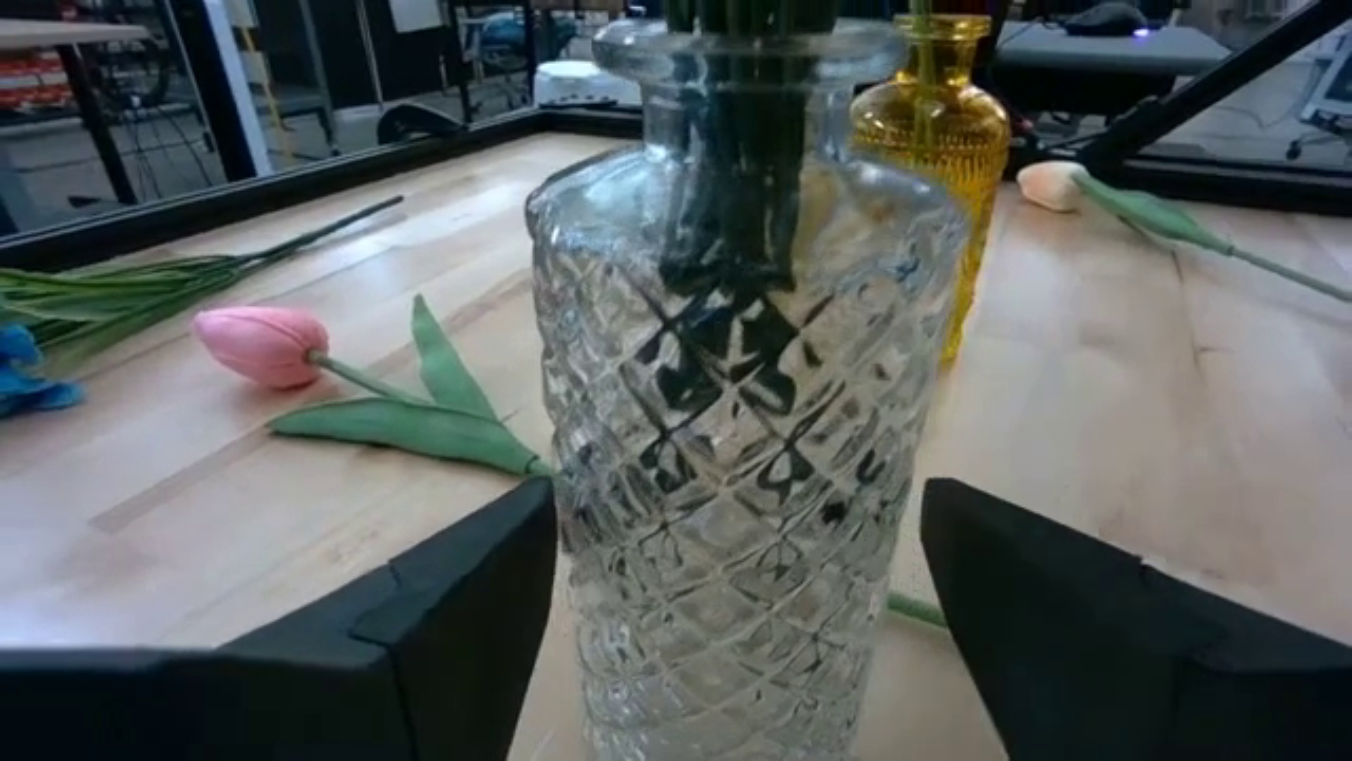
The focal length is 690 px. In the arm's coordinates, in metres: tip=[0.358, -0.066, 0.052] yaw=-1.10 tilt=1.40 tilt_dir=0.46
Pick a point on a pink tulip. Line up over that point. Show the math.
Pink tulip: at (265, 339)
Spot straight below the gripper: (712, 756)
Error right in the picture ≈ -0.164 m
Error up in the picture ≈ 0.144 m
Picture right, in the arm's axes = (cos(yaw), sin(yaw)) = (cos(-1.10), sin(-1.10)) = (0.454, -0.891)
Picture up, in the arm's axes = (-sin(yaw), cos(yaw)) = (0.891, 0.454)
Move = error right × picture right + error up × picture up = -0.164 × (0.454, -0.891) + 0.144 × (0.891, 0.454) = (0.054, 0.212) m
New position = tip + move = (0.358, -0.066) + (0.054, 0.212) = (0.412, 0.146) m
Distance to move = √(0.054² + 0.212²) = 0.219 m
Lined up to begin with (within 0.02 m)? 0.219 ≥ 0.02, so no
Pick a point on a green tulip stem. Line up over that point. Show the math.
Green tulip stem: at (317, 358)
Spot straight below the gripper: (712, 756)
Error right in the picture ≈ -0.150 m
Error up in the picture ≈ 0.151 m
Picture right, in the arm's axes = (cos(yaw), sin(yaw)) = (cos(-1.10), sin(-1.10)) = (0.454, -0.891)
Picture up, in the arm's axes = (-sin(yaw), cos(yaw)) = (0.891, 0.454)
Move = error right × picture right + error up × picture up = -0.150 × (0.454, -0.891) + 0.151 × (0.891, 0.454) = (0.066, 0.202) m
New position = tip + move = (0.358, -0.066) + (0.066, 0.202) = (0.424, 0.136) m
Distance to move = √(0.066² + 0.202²) = 0.213 m
Lined up to begin with (within 0.02 m)? 0.213 ≥ 0.02, so no
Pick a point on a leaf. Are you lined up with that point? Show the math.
Leaf: at (425, 430)
Spot straight below the gripper: (712, 756)
Error right in the picture ≈ -0.094 m
Error up in the picture ≈ 0.108 m
Picture right, in the arm's axes = (cos(yaw), sin(yaw)) = (cos(-1.10), sin(-1.10)) = (0.454, -0.891)
Picture up, in the arm's axes = (-sin(yaw), cos(yaw)) = (0.891, 0.454)
Move = error right × picture right + error up × picture up = -0.094 × (0.454, -0.891) + 0.108 × (0.891, 0.454) = (0.054, 0.133) m
New position = tip + move = (0.358, -0.066) + (0.054, 0.133) = (0.412, 0.067) m
Distance to move = √(0.054² + 0.133²) = 0.144 m
Lined up (within 0.02 m)? 0.144 ≥ 0.02, so no
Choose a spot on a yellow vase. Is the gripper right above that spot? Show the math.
Yellow vase: at (932, 125)
Spot straight below the gripper: (712, 756)
Error right in the picture ≈ 0.077 m
Error up in the picture ≈ 0.171 m
Picture right, in the arm's axes = (cos(yaw), sin(yaw)) = (cos(-1.10), sin(-1.10)) = (0.454, -0.891)
Picture up, in the arm's axes = (-sin(yaw), cos(yaw)) = (0.891, 0.454)
Move = error right × picture right + error up × picture up = 0.077 × (0.454, -0.891) + 0.171 × (0.891, 0.454) = (0.187, 0.009) m
New position = tip + move = (0.358, -0.066) + (0.187, 0.009) = (0.545, -0.057) m
Distance to move = √(0.187² + 0.009²) = 0.187 m
Lined up (within 0.02 m)? 0.187 ≥ 0.02, so no
